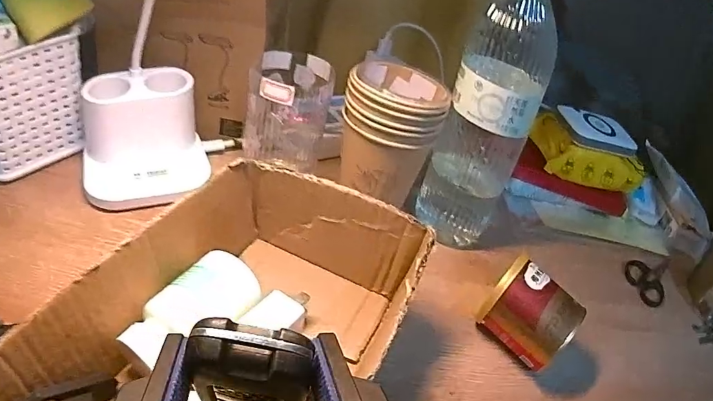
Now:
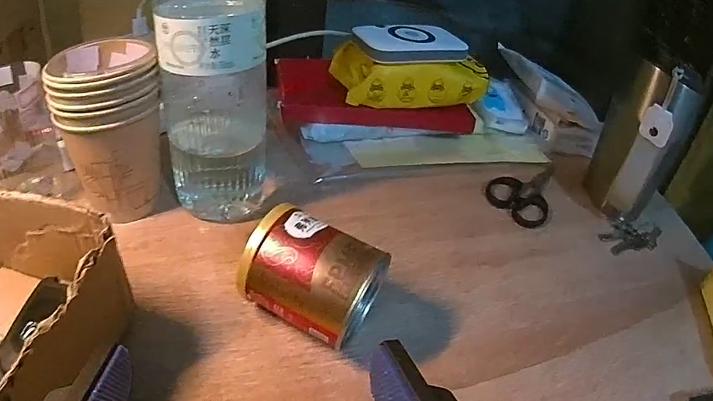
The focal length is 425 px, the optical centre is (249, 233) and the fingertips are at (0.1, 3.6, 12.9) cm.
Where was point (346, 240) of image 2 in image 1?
[564, 296]
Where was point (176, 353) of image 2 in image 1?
[424, 347]
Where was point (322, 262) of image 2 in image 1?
[547, 311]
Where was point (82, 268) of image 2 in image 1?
[417, 269]
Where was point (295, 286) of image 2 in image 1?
[523, 324]
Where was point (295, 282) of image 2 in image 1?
[525, 320]
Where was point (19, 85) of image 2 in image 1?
[295, 73]
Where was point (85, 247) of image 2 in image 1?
[383, 246]
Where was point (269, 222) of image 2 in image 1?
[516, 270]
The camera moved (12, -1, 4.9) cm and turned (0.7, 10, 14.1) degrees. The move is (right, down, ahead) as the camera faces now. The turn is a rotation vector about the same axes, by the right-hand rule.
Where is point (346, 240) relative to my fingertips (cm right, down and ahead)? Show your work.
Same point in image 1: (564, 296)
Lens distortion: too large to triangulate
Depth by eye ≈ 19.9 cm
Right of the camera = (x − centre x) × depth ÷ focal length = (346 − 249) × 19.9 ÷ 425 = 4.5 cm
Down from the camera = (y − centre y) × depth ÷ focal length = (240 − 233) × 19.9 ÷ 425 = 0.3 cm
Offset = (right, down, depth) − fingertips = (4.5, 0.3, 19.9) − (0.1, 3.6, 12.9) = (4.4, -3.3, 7.0) cm
Would closing now pinch that exact spot? no
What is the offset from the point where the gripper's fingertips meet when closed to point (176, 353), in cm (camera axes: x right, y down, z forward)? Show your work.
Same point in image 1: (424, 347)
Lens distortion: too large to triangulate
Depth by eye ≈ 21.5 cm
Right of the camera ≈ -3.8 cm
Down from the camera ≈ 6.3 cm
Offset = (right, down, depth) − fingertips = (-3.8, 6.3, 21.5) − (0.1, 3.6, 12.9) = (-3.9, 2.7, 8.6) cm
Would closing now pinch that exact spot? no
